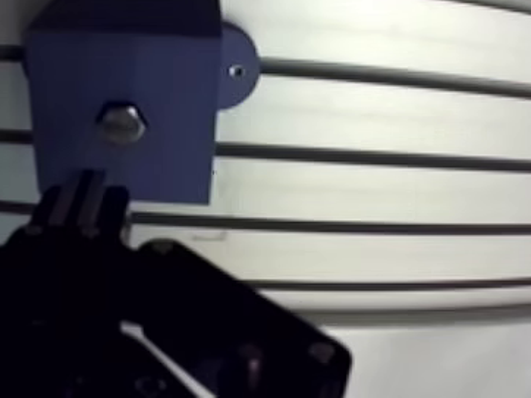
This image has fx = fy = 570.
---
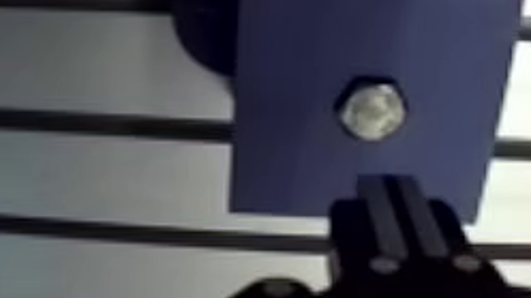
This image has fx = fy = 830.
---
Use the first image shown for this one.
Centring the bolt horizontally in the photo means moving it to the right.
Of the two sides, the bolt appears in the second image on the right.
